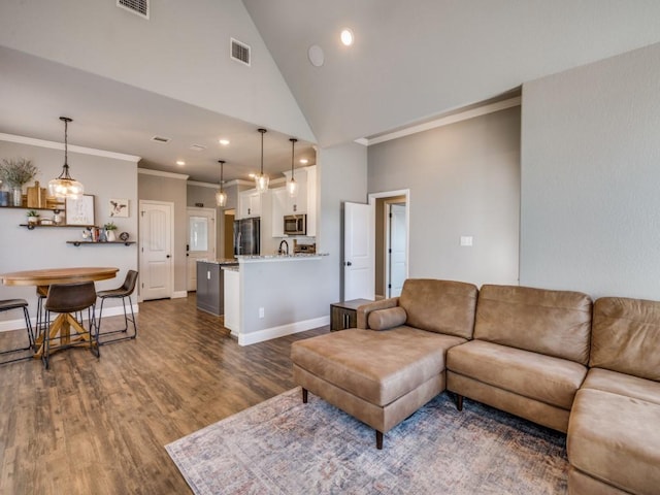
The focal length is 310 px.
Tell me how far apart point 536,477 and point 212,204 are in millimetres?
8003

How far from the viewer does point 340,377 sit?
6.84ft

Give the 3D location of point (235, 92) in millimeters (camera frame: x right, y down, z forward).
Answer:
(-1115, -1834, 3689)

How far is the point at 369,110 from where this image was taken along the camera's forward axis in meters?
3.83

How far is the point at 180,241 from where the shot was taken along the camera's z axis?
23.5ft

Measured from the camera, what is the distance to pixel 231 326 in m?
4.32

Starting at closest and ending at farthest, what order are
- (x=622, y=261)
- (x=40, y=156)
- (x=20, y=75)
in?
(x=622, y=261)
(x=20, y=75)
(x=40, y=156)

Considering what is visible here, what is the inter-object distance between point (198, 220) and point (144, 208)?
140cm

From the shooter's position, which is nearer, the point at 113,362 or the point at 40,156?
the point at 113,362

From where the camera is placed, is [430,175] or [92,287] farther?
[430,175]

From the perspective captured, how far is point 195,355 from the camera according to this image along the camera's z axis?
358 centimetres

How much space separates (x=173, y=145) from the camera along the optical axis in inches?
193

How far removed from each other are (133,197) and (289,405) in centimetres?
496

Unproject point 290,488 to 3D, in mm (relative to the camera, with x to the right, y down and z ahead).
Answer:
(-210, 1273, 1651)

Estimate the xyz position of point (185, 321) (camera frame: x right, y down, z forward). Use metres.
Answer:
(-2.35, 1.20, 5.07)

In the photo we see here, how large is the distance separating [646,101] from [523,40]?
997mm

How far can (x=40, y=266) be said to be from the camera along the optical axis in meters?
4.74

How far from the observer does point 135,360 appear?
3.41 metres

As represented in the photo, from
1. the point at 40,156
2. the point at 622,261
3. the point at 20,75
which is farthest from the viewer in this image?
the point at 40,156

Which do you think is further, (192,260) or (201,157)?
(192,260)

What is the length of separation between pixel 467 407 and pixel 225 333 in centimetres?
323

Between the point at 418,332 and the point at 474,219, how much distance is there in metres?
2.20

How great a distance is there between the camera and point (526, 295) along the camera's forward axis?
101 inches
